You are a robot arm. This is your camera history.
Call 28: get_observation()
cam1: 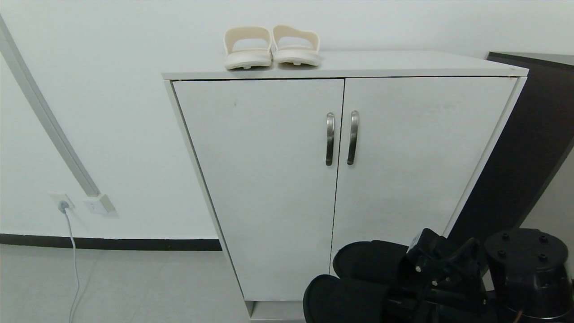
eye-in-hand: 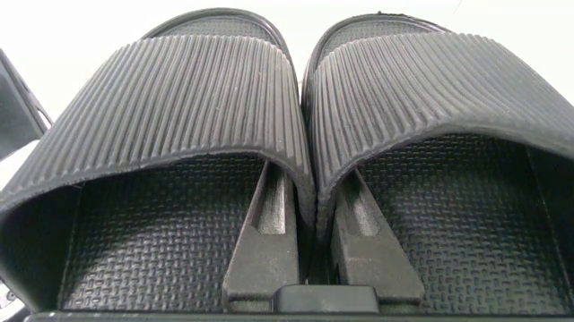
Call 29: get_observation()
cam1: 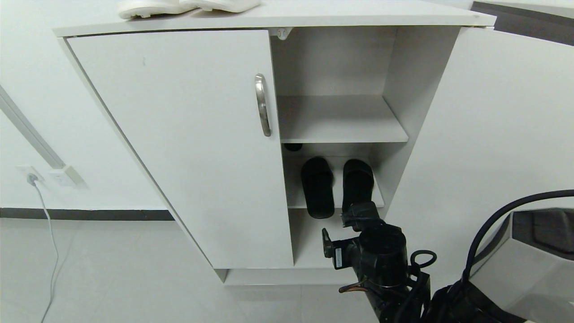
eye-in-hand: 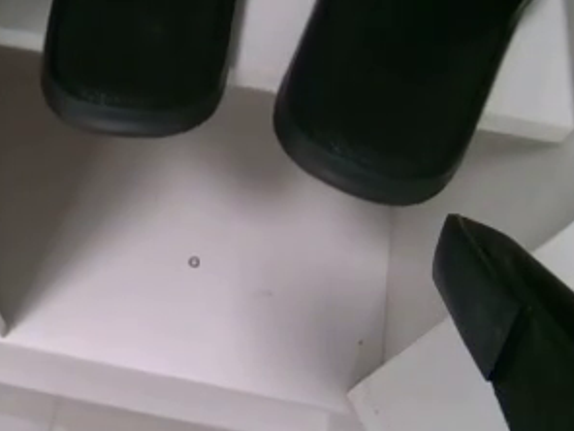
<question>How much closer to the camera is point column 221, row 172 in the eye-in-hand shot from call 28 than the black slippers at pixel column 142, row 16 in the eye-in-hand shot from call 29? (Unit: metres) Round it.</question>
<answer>0.15 m</answer>
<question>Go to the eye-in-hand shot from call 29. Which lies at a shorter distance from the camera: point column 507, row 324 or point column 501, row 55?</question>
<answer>point column 507, row 324</answer>
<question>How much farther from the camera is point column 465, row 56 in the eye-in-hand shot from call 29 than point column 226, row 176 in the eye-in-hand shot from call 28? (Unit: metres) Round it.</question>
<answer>0.16 m</answer>
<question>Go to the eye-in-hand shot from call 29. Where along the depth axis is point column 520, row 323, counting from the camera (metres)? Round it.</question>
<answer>about 0.11 m</answer>
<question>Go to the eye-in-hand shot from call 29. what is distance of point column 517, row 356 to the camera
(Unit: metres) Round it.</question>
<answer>about 0.11 m</answer>
